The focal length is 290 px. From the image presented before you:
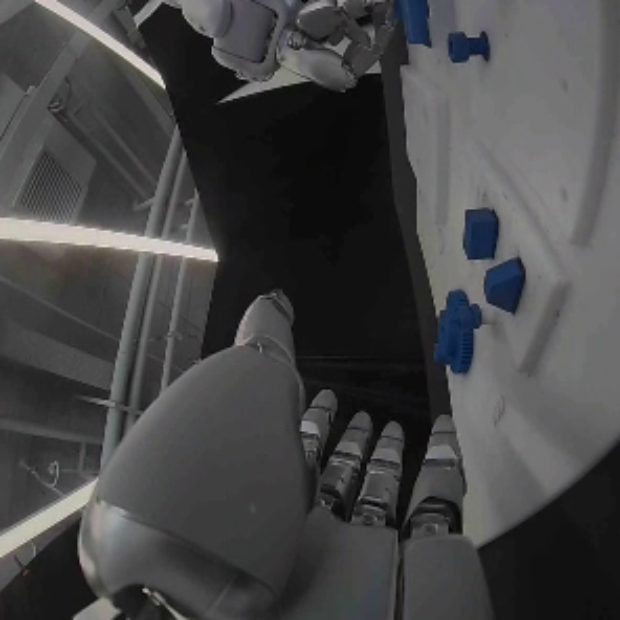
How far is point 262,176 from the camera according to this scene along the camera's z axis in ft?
4.602

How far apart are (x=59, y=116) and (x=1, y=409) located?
1951 millimetres

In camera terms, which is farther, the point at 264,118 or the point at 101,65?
the point at 101,65

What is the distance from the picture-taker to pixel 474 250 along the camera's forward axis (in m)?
0.150

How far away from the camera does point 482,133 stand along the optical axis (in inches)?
5.97

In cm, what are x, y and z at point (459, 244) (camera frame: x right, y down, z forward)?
(12.9, -4.5, 23.0)

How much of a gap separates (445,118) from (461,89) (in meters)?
0.045

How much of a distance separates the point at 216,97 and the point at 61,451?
2.532m

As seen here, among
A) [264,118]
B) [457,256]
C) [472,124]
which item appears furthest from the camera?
[264,118]

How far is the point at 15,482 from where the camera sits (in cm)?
127.2

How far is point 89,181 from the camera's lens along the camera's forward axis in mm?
1902

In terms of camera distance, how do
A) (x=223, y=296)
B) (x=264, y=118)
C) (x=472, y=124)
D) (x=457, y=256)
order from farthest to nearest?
(x=223, y=296), (x=264, y=118), (x=457, y=256), (x=472, y=124)

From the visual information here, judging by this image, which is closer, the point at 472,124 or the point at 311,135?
the point at 472,124

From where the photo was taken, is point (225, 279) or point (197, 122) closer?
point (197, 122)

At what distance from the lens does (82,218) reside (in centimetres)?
186.5

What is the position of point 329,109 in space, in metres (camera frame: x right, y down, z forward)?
(0.110, -0.688, 1.143)

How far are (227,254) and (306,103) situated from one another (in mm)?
934

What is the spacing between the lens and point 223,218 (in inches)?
63.61

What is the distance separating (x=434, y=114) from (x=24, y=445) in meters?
2.784

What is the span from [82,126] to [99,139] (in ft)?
0.694

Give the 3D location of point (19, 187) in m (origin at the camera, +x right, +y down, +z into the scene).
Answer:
(-1.966, -0.754, 1.244)

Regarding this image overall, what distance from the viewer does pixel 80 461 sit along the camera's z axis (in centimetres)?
185.3

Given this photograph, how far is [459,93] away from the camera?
0.575 ft
